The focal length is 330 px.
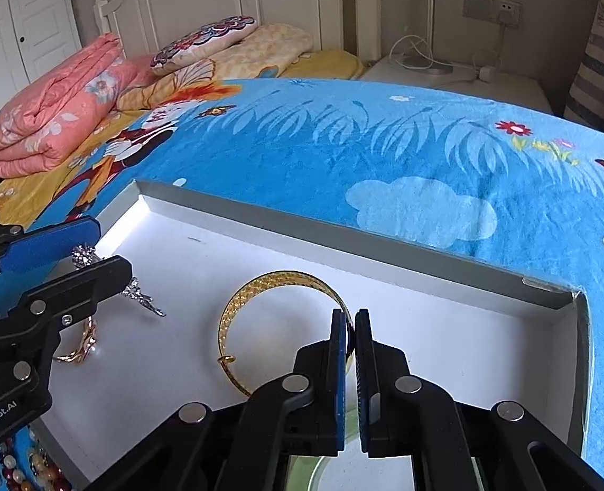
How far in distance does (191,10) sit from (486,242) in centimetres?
144.3

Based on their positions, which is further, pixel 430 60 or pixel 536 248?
pixel 430 60

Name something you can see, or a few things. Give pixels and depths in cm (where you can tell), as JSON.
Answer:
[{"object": "white tray", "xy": [213, 369], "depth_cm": 14.9}, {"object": "gold bangle", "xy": [235, 305]}]

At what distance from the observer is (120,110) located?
0.94 m

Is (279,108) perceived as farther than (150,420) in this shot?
Yes

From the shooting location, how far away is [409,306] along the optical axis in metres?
0.15

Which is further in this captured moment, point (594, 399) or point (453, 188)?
point (453, 188)

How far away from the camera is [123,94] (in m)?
0.94

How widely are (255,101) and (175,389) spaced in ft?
1.06

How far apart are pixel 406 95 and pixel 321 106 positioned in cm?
9.8

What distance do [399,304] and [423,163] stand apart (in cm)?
13.2

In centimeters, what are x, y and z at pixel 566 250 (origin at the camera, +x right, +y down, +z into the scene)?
(16.9, 0.4, 16.0)

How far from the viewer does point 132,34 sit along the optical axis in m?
1.26

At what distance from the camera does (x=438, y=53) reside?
836 millimetres

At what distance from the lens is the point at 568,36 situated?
1.856 feet

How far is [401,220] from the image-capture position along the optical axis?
0.20 m

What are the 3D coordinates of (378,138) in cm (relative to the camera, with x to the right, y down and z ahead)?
(6.5, -9.4, 26.8)

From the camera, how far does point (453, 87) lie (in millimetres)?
684
